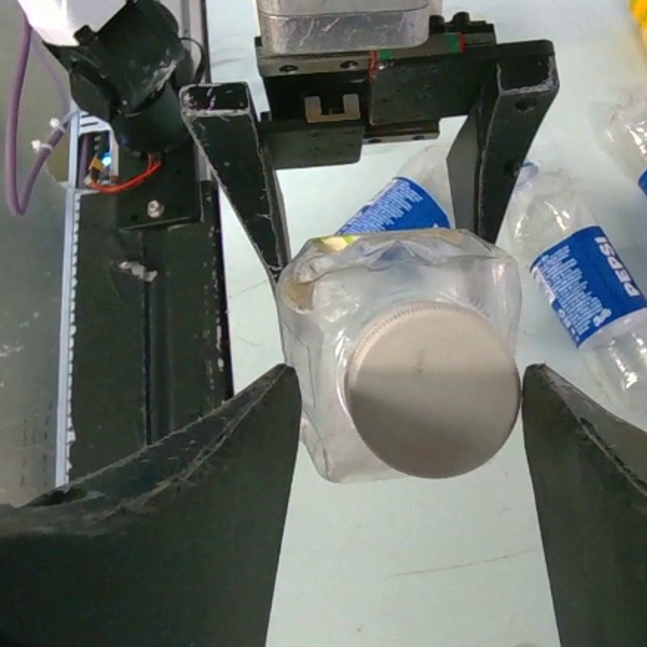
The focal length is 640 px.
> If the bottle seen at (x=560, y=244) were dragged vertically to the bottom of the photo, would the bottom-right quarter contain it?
Yes
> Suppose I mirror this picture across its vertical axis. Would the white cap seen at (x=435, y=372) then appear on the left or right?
Left
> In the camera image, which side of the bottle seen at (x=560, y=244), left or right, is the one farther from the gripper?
Right
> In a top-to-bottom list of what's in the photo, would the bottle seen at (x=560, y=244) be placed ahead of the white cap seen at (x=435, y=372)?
Yes
